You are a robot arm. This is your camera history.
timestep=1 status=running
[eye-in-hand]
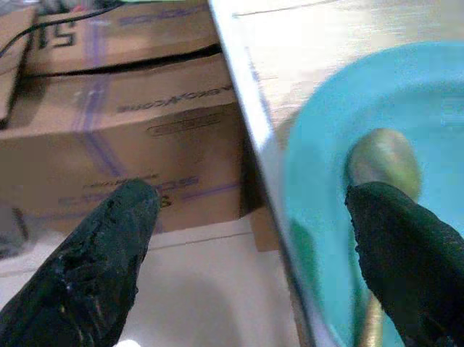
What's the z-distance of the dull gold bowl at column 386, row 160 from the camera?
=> 154 mm
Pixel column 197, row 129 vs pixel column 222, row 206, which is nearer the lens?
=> Pixel column 197, row 129
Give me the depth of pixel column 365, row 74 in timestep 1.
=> 166 mm
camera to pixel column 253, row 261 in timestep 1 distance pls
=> 817 mm
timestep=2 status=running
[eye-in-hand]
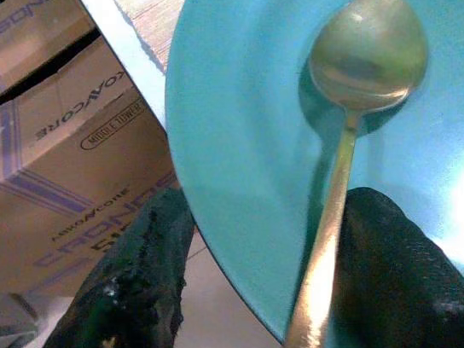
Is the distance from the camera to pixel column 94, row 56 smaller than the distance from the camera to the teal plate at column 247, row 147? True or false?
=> False
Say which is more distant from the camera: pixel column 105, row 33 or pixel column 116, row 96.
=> Pixel column 116, row 96
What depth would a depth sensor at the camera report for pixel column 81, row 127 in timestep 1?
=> 462 mm
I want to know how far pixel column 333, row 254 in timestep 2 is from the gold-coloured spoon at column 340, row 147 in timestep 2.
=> 37 mm
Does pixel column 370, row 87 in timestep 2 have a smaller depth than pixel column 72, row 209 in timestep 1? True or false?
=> True
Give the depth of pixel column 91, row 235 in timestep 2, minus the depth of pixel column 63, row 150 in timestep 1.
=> 140 mm
